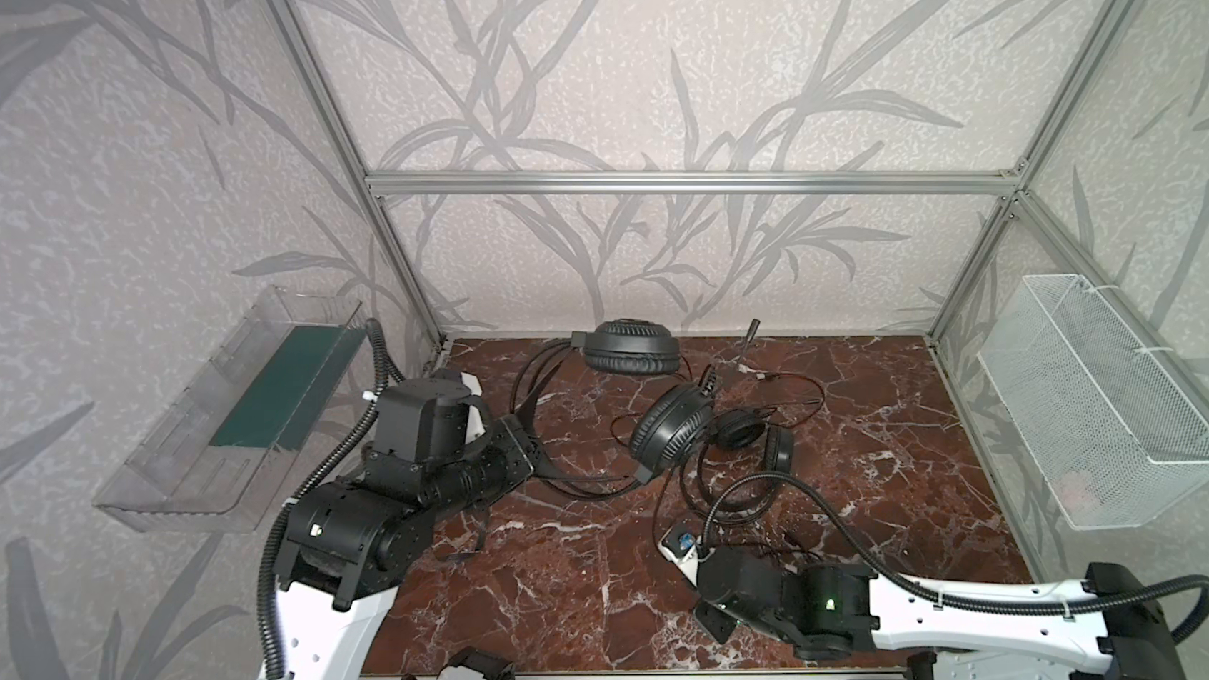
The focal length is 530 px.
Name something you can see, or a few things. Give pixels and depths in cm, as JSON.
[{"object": "small headphones black cable", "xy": [760, 376], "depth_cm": 115.7}, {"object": "aluminium frame crossbar", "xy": [377, 183], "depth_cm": 95.7}, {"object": "white wire mesh basket", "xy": [1102, 456], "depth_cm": 79.0}]
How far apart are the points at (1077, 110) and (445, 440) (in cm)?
106.6
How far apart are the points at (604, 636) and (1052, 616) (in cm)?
60.2
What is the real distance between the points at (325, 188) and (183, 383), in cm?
42.0
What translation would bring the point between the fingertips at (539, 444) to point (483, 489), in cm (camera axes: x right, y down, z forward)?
-2.1, 2.7, -13.2
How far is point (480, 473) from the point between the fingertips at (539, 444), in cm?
13.7
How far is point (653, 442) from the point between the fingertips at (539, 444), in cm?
18.1
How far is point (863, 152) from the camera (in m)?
0.951
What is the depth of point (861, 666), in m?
0.793
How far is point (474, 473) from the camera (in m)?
0.486
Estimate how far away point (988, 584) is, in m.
0.472
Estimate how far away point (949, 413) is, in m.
1.105
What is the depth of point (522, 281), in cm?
116.1
